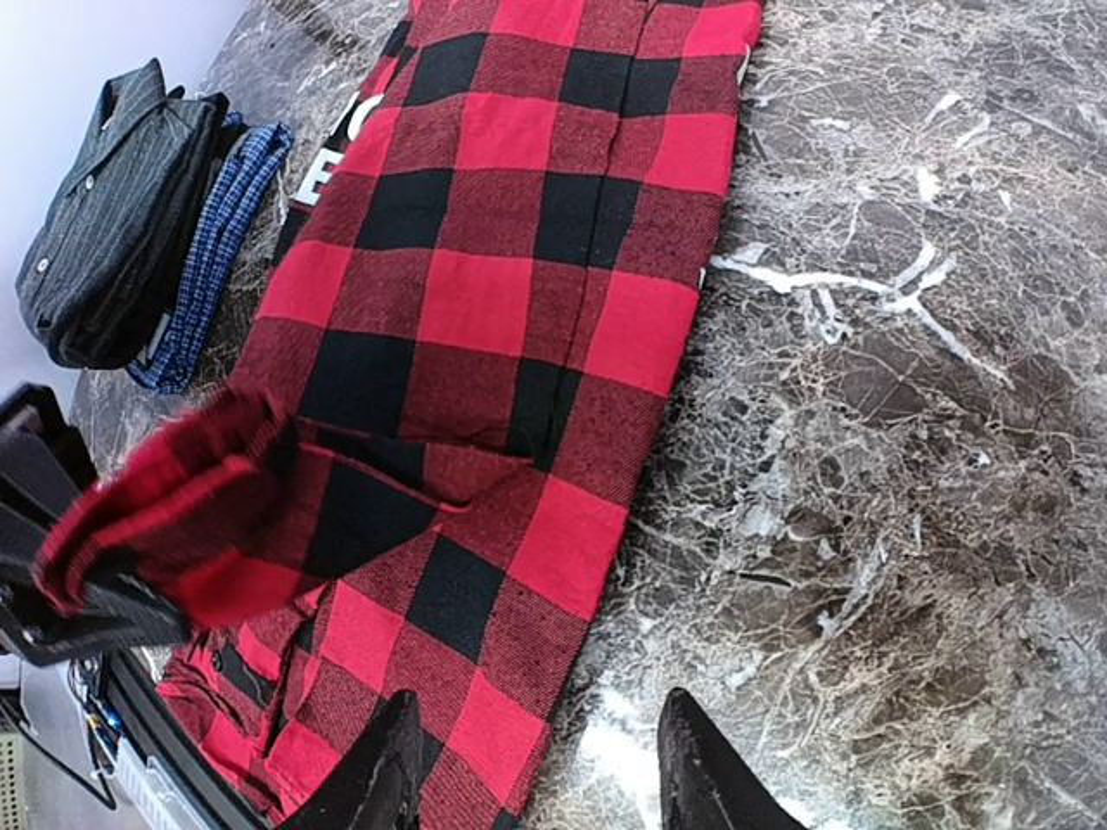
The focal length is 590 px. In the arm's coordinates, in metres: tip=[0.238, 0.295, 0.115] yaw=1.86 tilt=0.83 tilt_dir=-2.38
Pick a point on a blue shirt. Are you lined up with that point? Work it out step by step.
Blue shirt: pixel (218, 242)
Going straight down, the gripper lands at: (684, 646)
Offset right in the image ~ -0.298 m
Offset up in the image ~ 0.242 m
Image right, in the arm's axes = (cos(yaw), sin(yaw)) = (cos(1.86), sin(1.86)) = (-0.285, 0.958)
Image up, in the arm's axes = (-sin(yaw), cos(yaw)) = (-0.958, -0.285)
Move = offset right * image right + offset up * image up = -0.298 * (-0.285, 0.958) + 0.242 * (-0.958, -0.285) = (-0.147, -0.354) m
Goal = tip + move = (0.238, 0.295) + (-0.147, -0.354) = (0.091, -0.059) m
Length of the move = sqrt((-0.147)**2 + (-0.354)**2) = 0.383 m
Lined up (within 0.02 m)? 0.383 >= 0.02, so no
